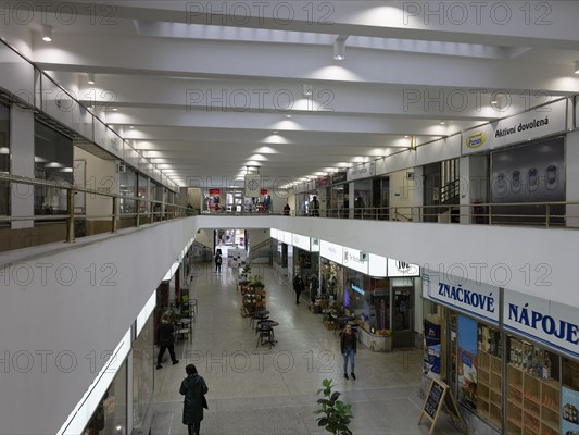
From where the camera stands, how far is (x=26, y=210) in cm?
581

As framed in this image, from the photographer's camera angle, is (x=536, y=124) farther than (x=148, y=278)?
Yes

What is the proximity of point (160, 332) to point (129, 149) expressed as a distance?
6024 millimetres

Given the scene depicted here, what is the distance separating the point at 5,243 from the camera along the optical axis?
11.6 ft

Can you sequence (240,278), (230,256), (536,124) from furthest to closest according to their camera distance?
1. (230,256)
2. (240,278)
3. (536,124)

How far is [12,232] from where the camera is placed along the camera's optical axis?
381 centimetres

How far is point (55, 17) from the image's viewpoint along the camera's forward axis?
5.57 m

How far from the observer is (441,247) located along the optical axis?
768 centimetres

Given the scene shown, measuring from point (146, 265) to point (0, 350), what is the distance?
382 centimetres

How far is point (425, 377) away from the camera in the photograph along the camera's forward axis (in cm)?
970

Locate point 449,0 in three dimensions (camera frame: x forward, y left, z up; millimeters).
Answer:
(5104, -1988, 2697)

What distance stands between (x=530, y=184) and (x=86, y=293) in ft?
30.6

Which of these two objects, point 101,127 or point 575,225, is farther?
point 101,127

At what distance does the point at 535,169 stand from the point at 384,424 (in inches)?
246

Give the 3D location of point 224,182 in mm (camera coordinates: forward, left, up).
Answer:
(31973, 5055, 2742)

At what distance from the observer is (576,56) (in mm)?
7006

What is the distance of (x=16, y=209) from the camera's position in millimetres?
5501

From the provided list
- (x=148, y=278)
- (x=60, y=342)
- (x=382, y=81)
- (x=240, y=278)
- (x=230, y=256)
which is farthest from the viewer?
(x=230, y=256)

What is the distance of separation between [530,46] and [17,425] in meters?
6.65

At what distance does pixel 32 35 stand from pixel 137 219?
3.04 metres

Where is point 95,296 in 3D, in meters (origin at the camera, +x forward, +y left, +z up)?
(3.25, 1.53, -0.62)

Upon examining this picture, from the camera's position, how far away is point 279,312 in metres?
18.2

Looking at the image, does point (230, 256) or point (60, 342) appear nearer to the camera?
point (60, 342)
